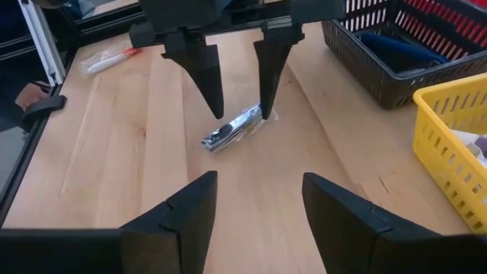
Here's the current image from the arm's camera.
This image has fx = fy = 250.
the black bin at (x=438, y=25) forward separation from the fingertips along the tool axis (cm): 18.0
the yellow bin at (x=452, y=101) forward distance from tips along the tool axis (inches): 3.1
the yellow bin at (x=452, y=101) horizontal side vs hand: right
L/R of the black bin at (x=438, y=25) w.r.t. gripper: right
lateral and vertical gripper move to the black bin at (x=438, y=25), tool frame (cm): 19.1 right, 7.6 up
